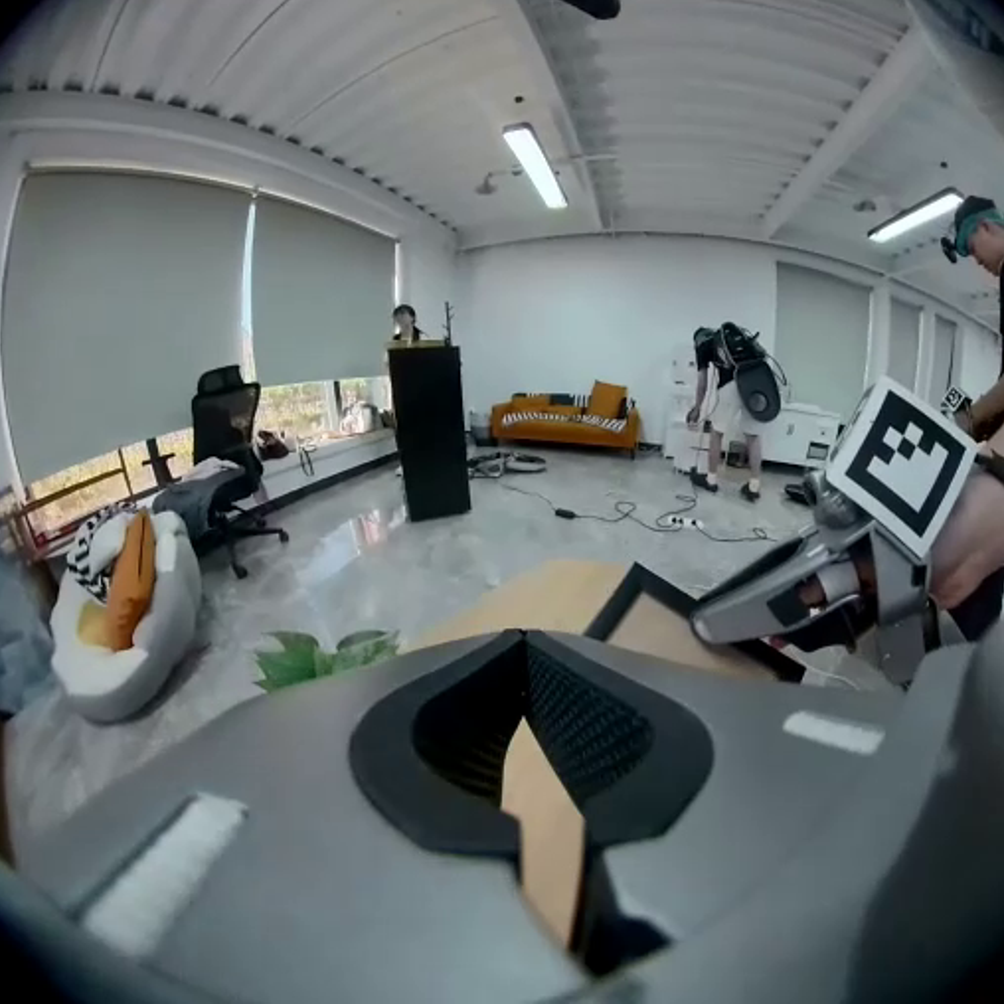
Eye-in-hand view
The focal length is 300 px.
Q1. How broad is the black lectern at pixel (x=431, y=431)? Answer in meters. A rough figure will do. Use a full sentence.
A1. The width of the black lectern at pixel (x=431, y=431) is 0.4 meters.

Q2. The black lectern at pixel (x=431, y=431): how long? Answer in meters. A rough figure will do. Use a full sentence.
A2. In real life, the black lectern at pixel (x=431, y=431) is about 1.0 meters long.

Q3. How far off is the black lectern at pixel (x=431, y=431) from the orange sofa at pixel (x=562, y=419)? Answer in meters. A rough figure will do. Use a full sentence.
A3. Measured point to point, the orange sofa at pixel (x=562, y=419) and the black lectern at pixel (x=431, y=431) are 2.0 meters apart.

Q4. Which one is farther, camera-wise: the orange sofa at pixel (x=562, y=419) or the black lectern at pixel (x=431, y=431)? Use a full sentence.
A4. Between the orange sofa at pixel (x=562, y=419) and the black lectern at pixel (x=431, y=431), the greater distance from the camera belongs to the orange sofa.

